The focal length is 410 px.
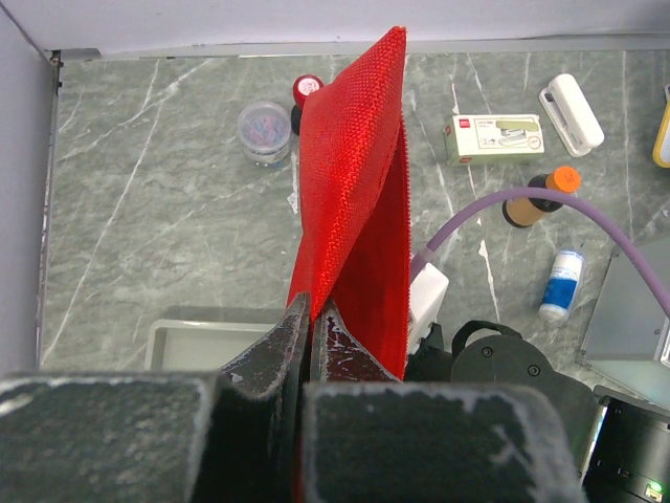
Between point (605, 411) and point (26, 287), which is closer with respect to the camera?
point (605, 411)

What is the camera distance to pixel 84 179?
1.563 ft

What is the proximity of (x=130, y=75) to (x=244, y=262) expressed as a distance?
0.287 m

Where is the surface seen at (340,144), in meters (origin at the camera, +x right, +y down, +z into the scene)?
(0.002, -0.031, 0.116)

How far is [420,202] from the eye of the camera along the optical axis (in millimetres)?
507

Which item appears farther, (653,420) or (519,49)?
(519,49)

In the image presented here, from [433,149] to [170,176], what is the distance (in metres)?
0.330

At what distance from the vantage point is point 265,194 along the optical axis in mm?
492

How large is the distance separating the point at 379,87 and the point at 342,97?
0.014m

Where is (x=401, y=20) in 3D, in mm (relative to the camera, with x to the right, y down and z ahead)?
(90, -310, 540)

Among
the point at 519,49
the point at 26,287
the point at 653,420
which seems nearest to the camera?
the point at 653,420

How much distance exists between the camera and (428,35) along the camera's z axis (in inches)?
22.32

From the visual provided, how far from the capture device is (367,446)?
0.032 meters

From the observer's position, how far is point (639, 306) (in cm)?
42.0

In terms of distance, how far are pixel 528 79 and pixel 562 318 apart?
13.24 inches

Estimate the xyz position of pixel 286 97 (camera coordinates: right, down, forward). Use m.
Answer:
(-0.061, -0.201, 0.527)

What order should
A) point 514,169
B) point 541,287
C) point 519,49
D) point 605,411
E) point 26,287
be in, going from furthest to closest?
point 519,49 > point 514,169 > point 541,287 > point 26,287 > point 605,411

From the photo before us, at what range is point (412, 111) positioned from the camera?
539mm

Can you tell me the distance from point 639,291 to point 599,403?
0.758 feet

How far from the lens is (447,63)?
564mm

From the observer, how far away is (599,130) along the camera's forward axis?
0.512 m

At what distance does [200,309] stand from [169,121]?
0.784 ft

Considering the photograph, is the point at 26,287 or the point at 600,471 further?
the point at 26,287
